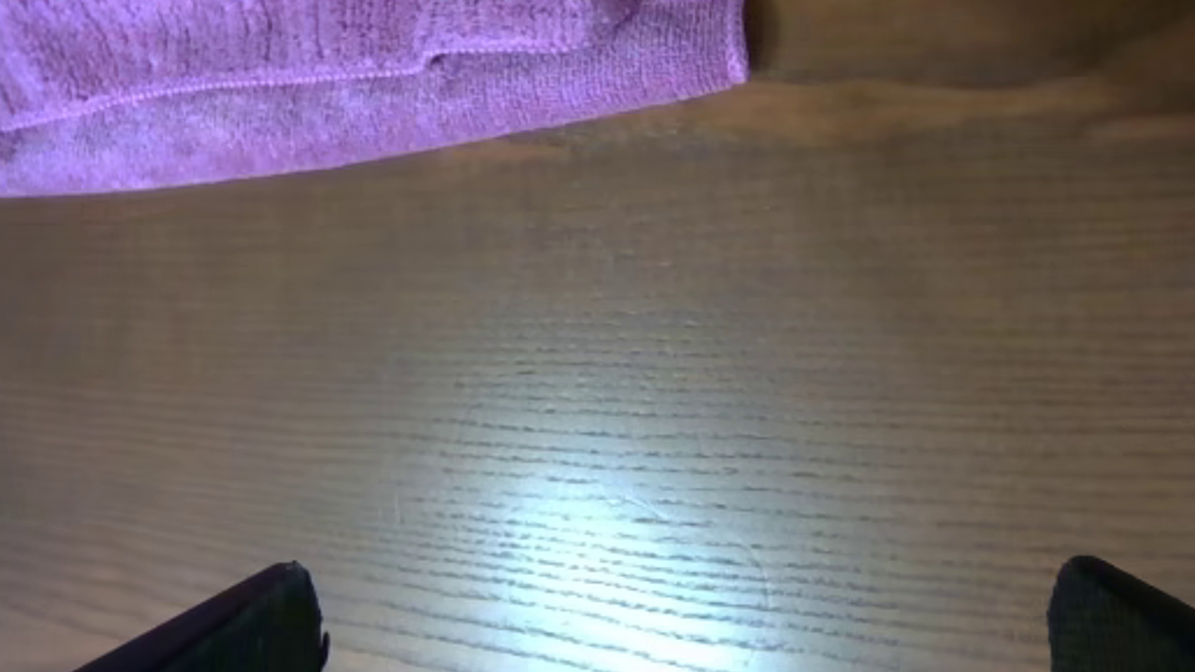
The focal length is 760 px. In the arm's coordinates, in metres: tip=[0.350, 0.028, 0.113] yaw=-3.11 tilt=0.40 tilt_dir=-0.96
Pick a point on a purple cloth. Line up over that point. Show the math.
Purple cloth: at (161, 56)
Going straight down, the gripper lands at: (771, 423)
Offset right in the picture ≈ -0.189 m
Offset up in the picture ≈ 0.109 m
Picture right, in the arm's axes = (cos(yaw), sin(yaw)) = (cos(-3.11), sin(-3.11)) = (-1.000, -0.032)
Picture up, in the arm's axes = (-sin(yaw), cos(yaw)) = (0.032, -1.000)
Move = offset right × picture right + offset up × picture up = -0.189 × (-1.000, -0.032) + 0.109 × (0.032, -1.000) = (0.192, -0.103) m
New position = tip + move = (0.350, 0.028) + (0.192, -0.103) = (0.542, -0.075) m
Length of the move = √(0.192² + (-0.103)²) = 0.218 m
Lined up before the move (within 0.02 m)? 0.218 ≥ 0.02, so no
